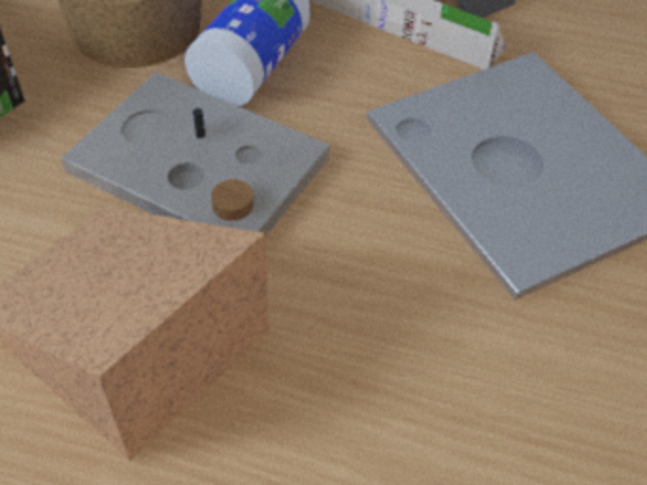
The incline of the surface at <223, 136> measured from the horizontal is 0°.
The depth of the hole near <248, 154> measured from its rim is 0.4 centimeters.
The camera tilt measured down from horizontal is 51°.
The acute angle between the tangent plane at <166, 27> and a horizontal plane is 86°.
